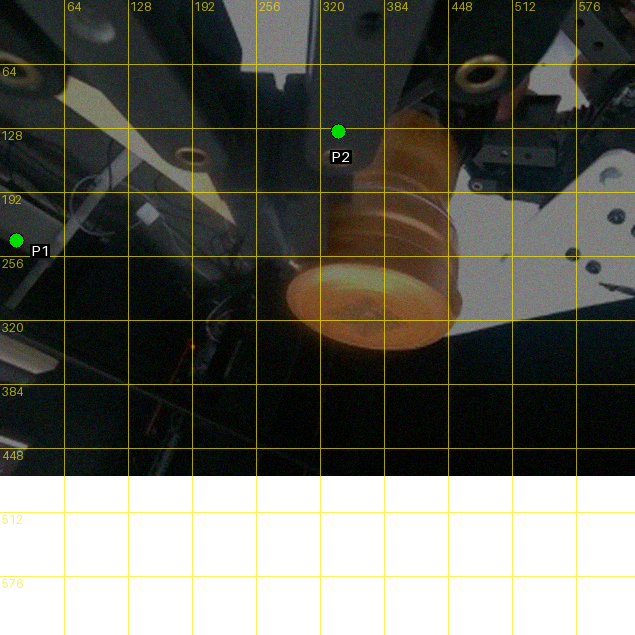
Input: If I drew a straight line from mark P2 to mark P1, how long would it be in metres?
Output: The straight-line distance between mark P2 and mark P1 is 1.64 meters.
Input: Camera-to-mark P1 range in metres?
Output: From the viewpoint of this photo, mark P1 is 1.39 meters away.
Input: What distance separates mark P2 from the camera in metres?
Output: Measured from the camera, mark P2 is 0.06 meters away.
